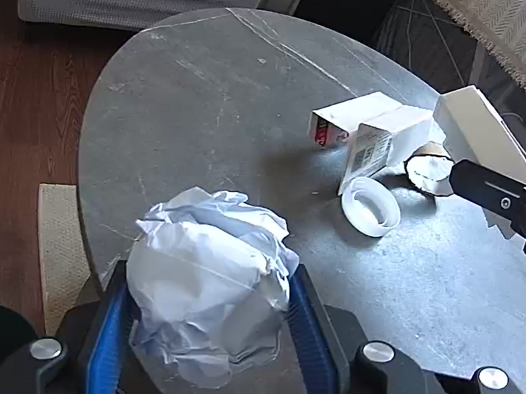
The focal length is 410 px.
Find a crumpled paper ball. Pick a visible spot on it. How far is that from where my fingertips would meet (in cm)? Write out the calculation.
Where the fingertips would meet: at (208, 275), depth ≈ 13.1 cm
Crumpled paper ball: at (213, 284), depth ≈ 9.9 cm
Forward = object depth - fingertip depth = 9.9 - 13.1 = -3.2 cm
Right of the fingertips ≈ 0.1 cm
Down from the fingertips ≈ -0.6 cm
Straight-line distance = sqrt(forward^2 + right^2 + down^2) = sqrt((-3.2)^2 + 0.1^2 + (-0.6)^2) = 3.3 cm
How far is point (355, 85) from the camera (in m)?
0.37
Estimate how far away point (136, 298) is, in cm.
10.1
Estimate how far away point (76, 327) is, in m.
0.09
